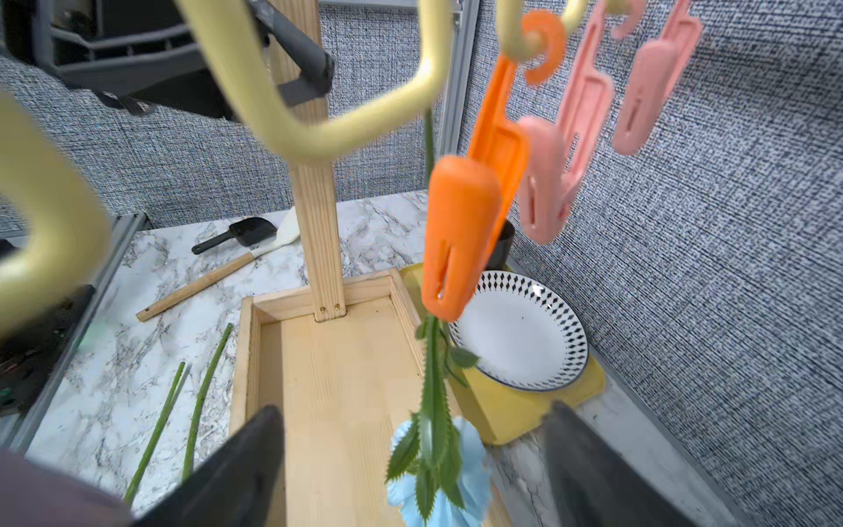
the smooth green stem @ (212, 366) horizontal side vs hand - Left
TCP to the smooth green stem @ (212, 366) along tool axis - 9.3 inches
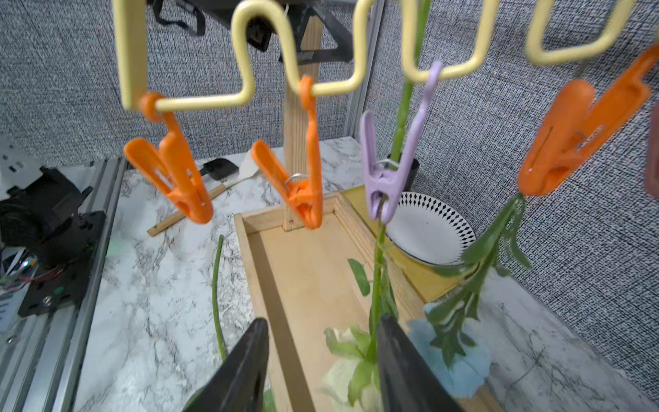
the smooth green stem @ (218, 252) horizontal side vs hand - Left
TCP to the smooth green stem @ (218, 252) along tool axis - 11.6 inches
